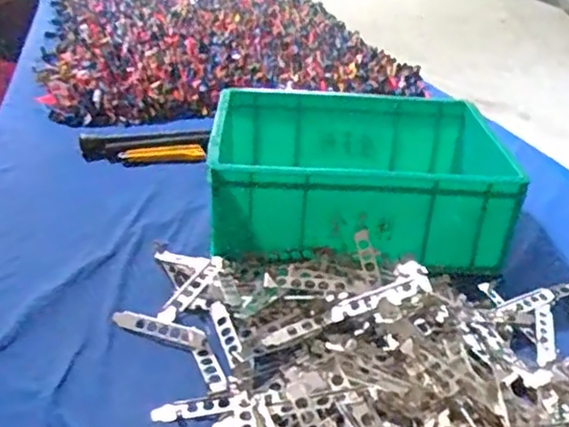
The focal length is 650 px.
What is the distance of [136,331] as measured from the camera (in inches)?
28.86

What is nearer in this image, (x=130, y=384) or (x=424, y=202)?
(x=130, y=384)

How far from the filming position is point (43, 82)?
145.6 centimetres

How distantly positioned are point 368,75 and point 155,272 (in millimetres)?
974

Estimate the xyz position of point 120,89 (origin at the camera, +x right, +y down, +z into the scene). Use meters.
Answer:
(-0.340, -0.257, 1.368)

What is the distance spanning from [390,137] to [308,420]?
0.629 metres

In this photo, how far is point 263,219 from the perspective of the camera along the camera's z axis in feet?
2.762

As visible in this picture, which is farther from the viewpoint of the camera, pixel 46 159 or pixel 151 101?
pixel 151 101

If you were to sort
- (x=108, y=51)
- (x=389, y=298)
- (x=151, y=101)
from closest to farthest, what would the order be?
(x=389, y=298) → (x=151, y=101) → (x=108, y=51)

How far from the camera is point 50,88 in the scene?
142.5 cm

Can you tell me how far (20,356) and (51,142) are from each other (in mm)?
586

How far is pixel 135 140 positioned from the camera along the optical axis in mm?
1212

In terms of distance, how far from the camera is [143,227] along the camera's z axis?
942mm

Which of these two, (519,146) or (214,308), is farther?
(519,146)

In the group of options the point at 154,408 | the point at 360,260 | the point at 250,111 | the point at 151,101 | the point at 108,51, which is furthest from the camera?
the point at 108,51

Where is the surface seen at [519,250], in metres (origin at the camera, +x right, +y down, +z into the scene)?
(0.350, 0.055, 0.964)

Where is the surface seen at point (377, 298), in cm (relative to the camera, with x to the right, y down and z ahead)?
(10.3, 9.5, 72.5)

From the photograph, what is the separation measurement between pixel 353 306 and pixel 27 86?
104.8 centimetres

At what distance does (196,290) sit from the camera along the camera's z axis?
30.95 inches

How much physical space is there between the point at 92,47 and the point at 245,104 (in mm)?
776

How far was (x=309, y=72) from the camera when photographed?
159.9 cm

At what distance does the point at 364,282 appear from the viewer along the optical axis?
2.508 feet

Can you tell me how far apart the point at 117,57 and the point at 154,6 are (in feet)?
2.207
